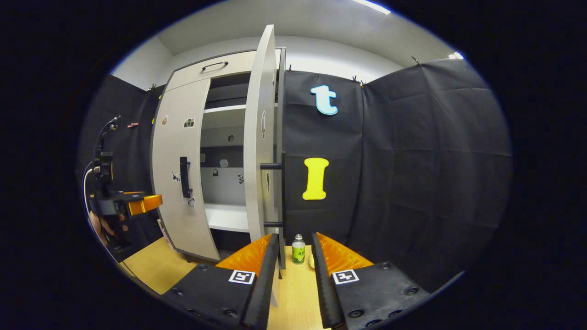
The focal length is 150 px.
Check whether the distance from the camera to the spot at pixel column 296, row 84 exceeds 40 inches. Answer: no
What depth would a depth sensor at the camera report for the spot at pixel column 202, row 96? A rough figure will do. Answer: 14 inches
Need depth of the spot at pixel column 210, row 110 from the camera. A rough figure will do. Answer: 16 inches
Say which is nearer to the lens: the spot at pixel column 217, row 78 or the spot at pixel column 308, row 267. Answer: the spot at pixel column 217, row 78
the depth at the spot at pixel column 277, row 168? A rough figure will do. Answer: 7 inches
